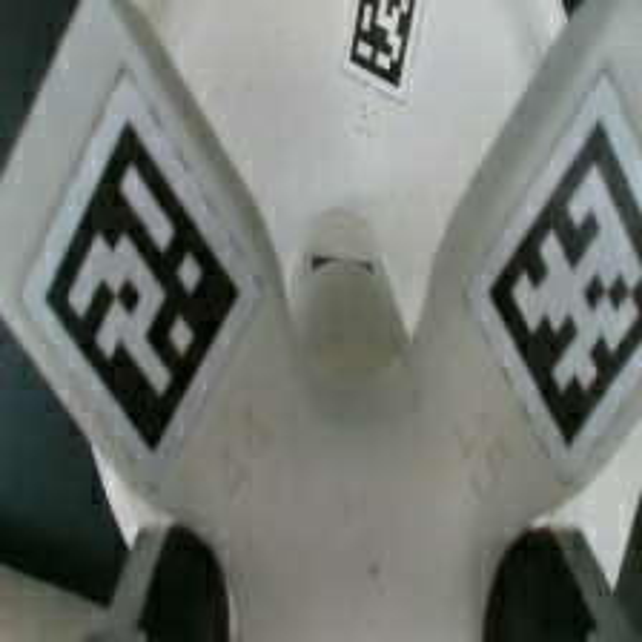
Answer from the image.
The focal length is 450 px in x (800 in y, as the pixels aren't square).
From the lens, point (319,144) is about 6.8 inches away.
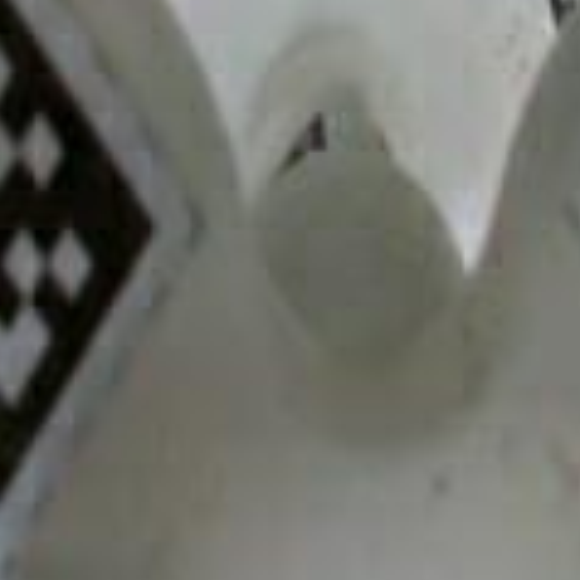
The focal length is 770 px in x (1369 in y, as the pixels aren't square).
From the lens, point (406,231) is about 4.0 inches away.
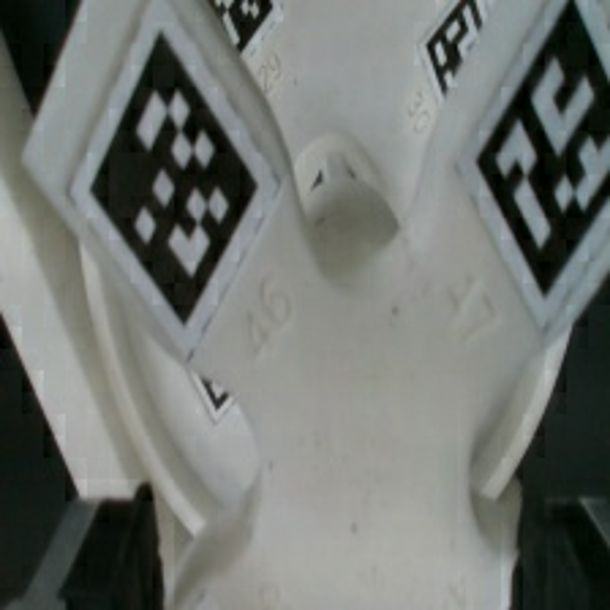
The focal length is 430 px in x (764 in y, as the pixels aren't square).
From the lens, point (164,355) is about 7.7 inches away.
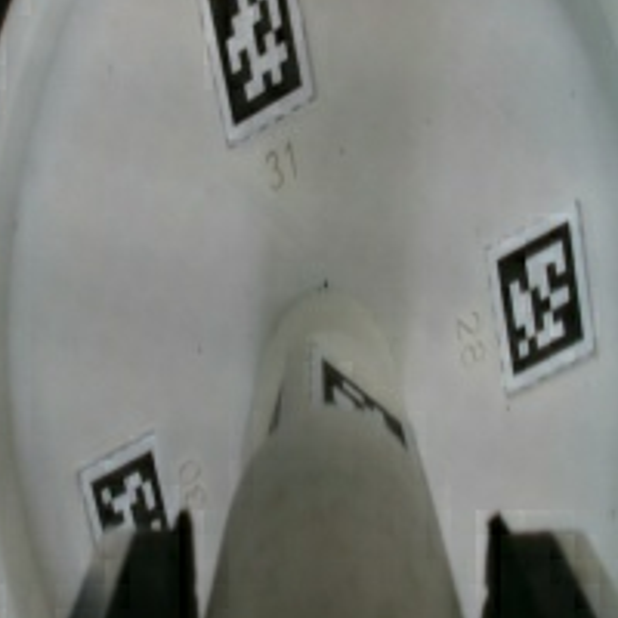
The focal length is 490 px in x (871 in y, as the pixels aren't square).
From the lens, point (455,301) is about 5.4 inches away.
